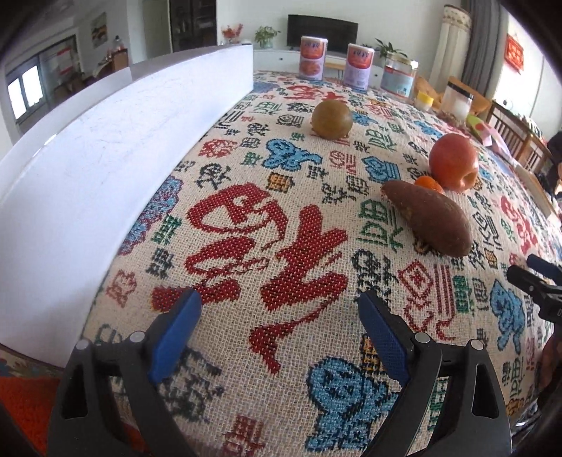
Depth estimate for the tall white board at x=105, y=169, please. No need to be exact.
Roughly 0.10 meters

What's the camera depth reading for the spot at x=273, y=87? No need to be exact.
Roughly 0.37 meters

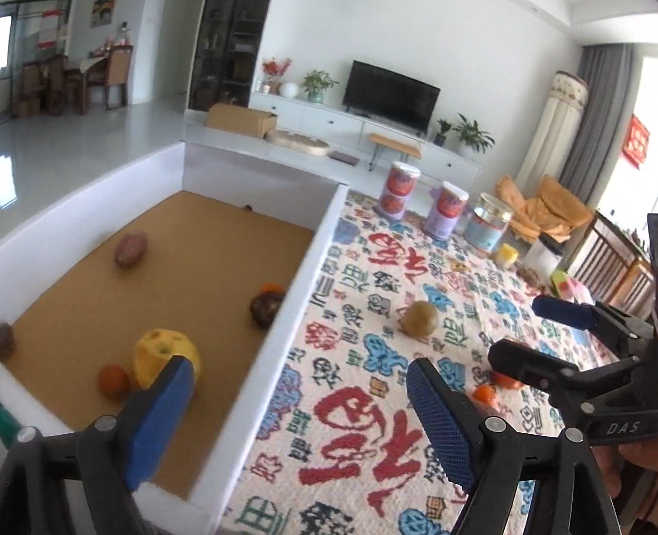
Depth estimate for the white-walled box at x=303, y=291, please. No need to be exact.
Roughly 0.25 meters

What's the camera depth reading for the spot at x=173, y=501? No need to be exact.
Roughly 0.10 meters

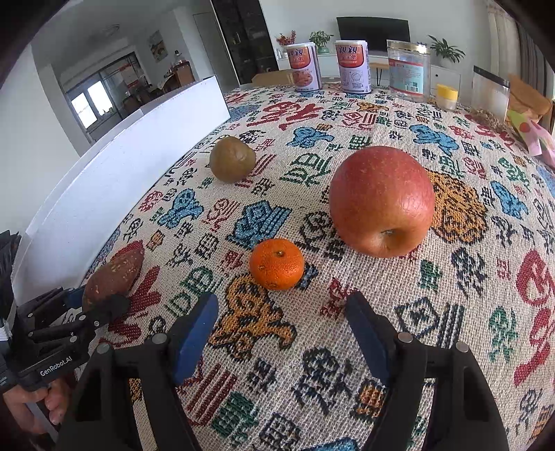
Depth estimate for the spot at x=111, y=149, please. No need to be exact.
Roughly 0.19 meters

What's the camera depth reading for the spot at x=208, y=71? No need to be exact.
Roughly 3.22 meters

